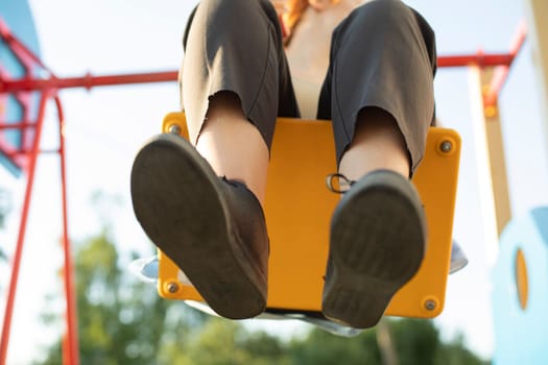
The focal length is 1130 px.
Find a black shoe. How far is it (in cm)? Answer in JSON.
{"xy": [203, 225], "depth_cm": 132.3}
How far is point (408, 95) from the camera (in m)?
1.473
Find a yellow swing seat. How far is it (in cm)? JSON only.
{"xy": [314, 213], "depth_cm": 177.2}
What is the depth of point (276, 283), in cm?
181.7
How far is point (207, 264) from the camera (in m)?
1.357
